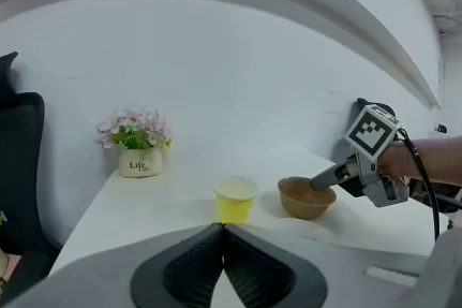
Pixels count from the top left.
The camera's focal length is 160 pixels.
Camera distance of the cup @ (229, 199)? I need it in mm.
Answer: Depth: 224 mm.
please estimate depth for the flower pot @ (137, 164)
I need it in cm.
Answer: It's 40.1 cm away.
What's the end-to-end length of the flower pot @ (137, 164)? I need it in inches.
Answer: Somewhere around 4.6 in.
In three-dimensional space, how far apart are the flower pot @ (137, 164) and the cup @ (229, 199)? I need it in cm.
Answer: About 29.4 cm apart.
